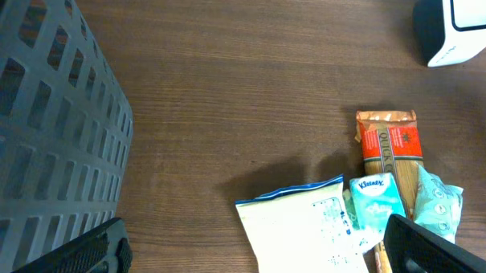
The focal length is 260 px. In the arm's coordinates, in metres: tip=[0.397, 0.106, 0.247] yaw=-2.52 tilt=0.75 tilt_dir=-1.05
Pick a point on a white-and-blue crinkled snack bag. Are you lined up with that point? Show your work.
White-and-blue crinkled snack bag: pixel (438, 206)
Going straight down, the gripper lands at: (237, 219)
Offset right in the image ≈ 0.239 m
Offset up in the image ≈ 0.017 m
Image right, in the arm's axes = (cos(yaw), sin(yaw)) = (cos(-2.52), sin(-2.52)) = (-0.813, -0.582)
Image up, in the arm's axes = (-sin(yaw), cos(yaw)) = (0.582, -0.813)
Move = offset right · image right + offset up · image up = 0.239 · (-0.813, -0.582) + 0.017 · (0.582, -0.813) = (-0.184, -0.153) m
Goal = tip + move = (0.397, 0.106) + (-0.184, -0.153) = (0.213, -0.047) m
Distance to move = √((-0.184)² + (-0.153)²) = 0.239 m
Lined up (within 0.02 m)? 0.239 ≥ 0.02, so no
